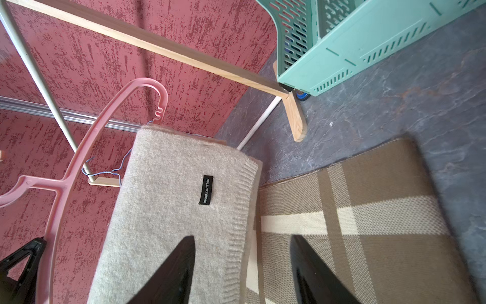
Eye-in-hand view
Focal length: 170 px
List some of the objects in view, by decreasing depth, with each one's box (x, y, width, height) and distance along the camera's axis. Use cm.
1. beige knit scarf: [88, 126, 173, 178], 29.2 cm
2. wooden clothes rack: [6, 0, 301, 186], 22.2 cm
3. teal plastic basket: [256, 0, 230, 96], 20.5 cm
4. brown plaid blanket: [246, 139, 231, 165], 19.6 cm

